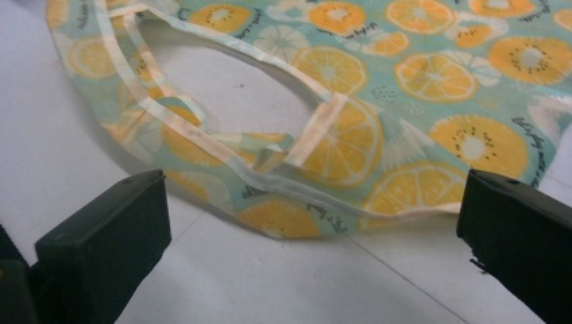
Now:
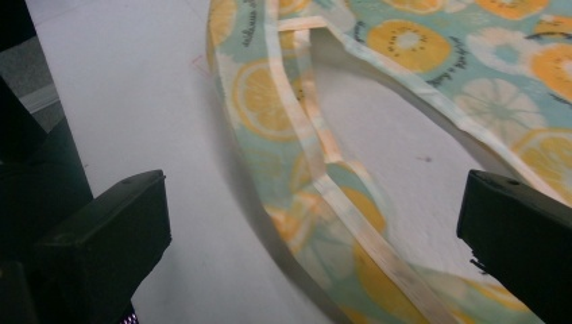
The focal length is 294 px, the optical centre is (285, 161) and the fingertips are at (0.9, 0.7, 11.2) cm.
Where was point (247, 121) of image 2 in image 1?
[81, 71]
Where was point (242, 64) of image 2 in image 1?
[77, 39]
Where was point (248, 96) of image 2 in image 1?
[83, 58]
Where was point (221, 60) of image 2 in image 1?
[58, 37]
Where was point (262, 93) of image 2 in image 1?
[95, 56]
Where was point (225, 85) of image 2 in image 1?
[62, 52]
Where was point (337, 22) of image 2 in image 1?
[162, 8]
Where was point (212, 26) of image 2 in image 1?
[49, 17]
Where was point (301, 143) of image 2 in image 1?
[122, 77]
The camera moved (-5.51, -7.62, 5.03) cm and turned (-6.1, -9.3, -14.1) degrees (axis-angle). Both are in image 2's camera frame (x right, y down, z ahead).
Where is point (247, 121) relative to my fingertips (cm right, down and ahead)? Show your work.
In image 1: (81, 71)
Lens distortion: small
Without the rotation = (81, 71) rotated by (6.1, 9.3, 14.1) degrees = (167, 5)
Parallax in y = 5 - 121 = -116 px
Pixels from centre = 5 - 161 = -156 px
Depth = (focal length · move down - pixels from centre · move ahead) / parallax = (294 · (-7.62) - (-156) · 5.03) / (-116) = (-2240.28 - (-784.68)) / (-116) = -1455.6 / (-116) = 12.5 cm
Right of the camera = (x - centre x) · depth / focal length = (247 - 285) · 12.5 / 294 = -1.6 cm
Down from the camera = (y - centre y) · depth / focal length = (121 - 161) · 12.5 / 294 = -1.7 cm
From the fingertips = (right, down, depth) - fingertips = (-1.6, -1.7, 12.5) - (0.9, 0.7, 11.2) = (-2.5, -2.4, 1.3) cm
Would the fingertips close on that exact spot? no
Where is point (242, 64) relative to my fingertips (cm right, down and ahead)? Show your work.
In image 1: (77, 39)
Lens distortion: small
Without the rotation = (77, 39) rotated by (6.1, 9.3, 14.1) degrees = (169, -27)
Parallax in y = -27 - 64 = -91 px
Pixels from centre = -27 - 161 = -188 px
Depth = (focal length · move down - pixels from centre · move ahead) / parallax = (294 · (-7.62) - (-188) · 5.03) / (-91) = (-2240.28 - (-945.64)) / (-91) = -1294.64 / (-91) = 14.2 cm
Right of the camera = (x - centre x) · depth / focal length = (242 - 285) · 14.2 / 294 = -2.1 cm
Down from the camera = (y - centre y) · depth / focal length = (64 - 161) · 14.2 / 294 = -4.7 cm
From the fingertips = (right, down, depth) - fingertips = (-2.1, -4.7, 14.2) - (0.9, 0.7, 11.2) = (-3.0, -5.4, 3.0) cm
Would the fingertips close on that exact spot? no
